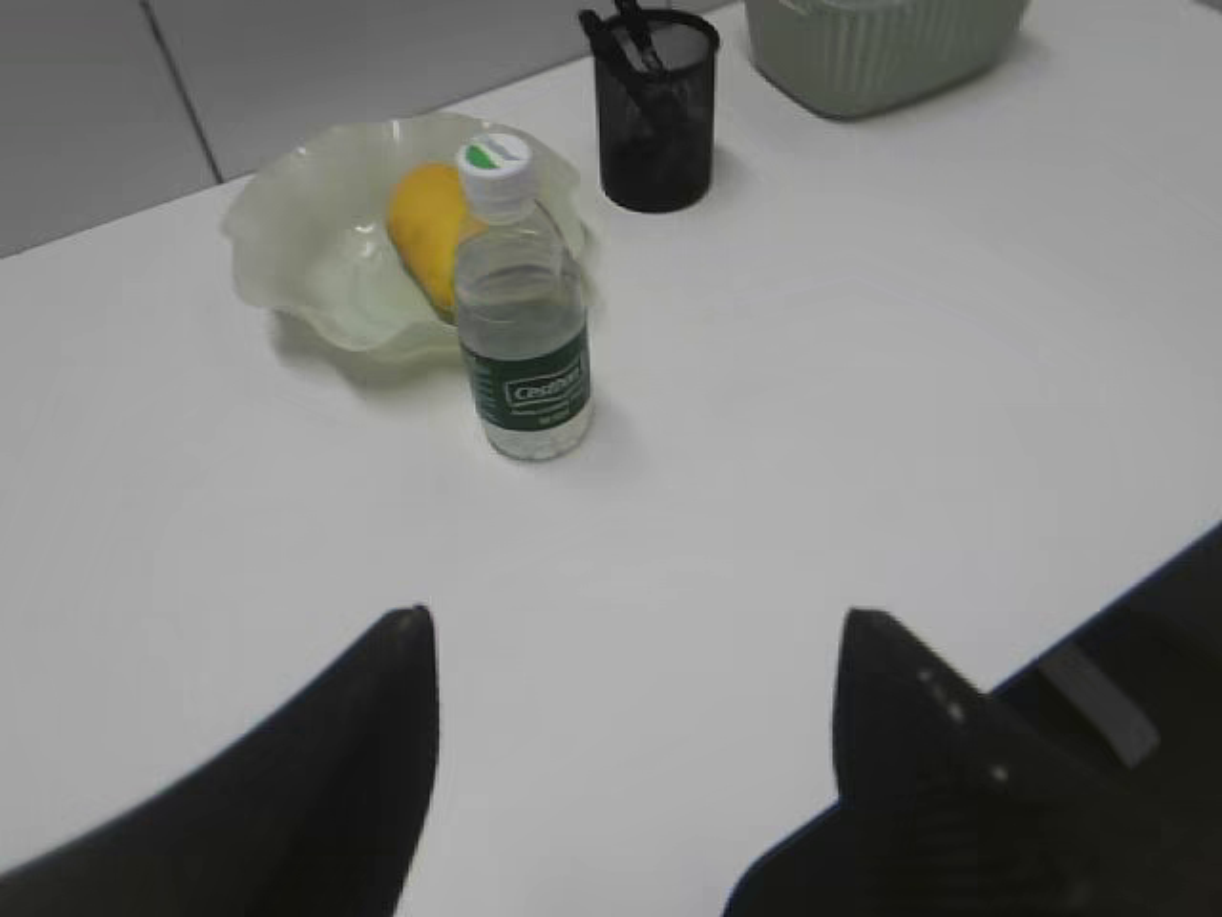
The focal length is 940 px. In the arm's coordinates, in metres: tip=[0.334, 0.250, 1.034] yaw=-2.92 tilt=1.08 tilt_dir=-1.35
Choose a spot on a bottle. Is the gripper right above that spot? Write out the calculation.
Bottle: at (520, 310)
Spot straight below the gripper: below the image
Offset right in the image ≈ -0.046 m
Offset up in the image ≈ 0.265 m
Image right, in the arm's axes = (cos(yaw), sin(yaw)) = (cos(-2.92), sin(-2.92)) = (-0.976, -0.220)
Image up, in the arm's axes = (-sin(yaw), cos(yaw)) = (0.220, -0.976)
Move = offset right * image right + offset up * image up = -0.046 * (-0.976, -0.220) + 0.265 * (0.220, -0.976) = (0.103, -0.249) m
Goal = tip + move = (0.334, 0.250) + (0.103, -0.249) = (0.437, 0.001) m
Distance to move = sqrt(0.103^2 + (-0.249)^2) = 0.269 m
Lined up (within 0.02 m)? 0.269 >= 0.02, so no
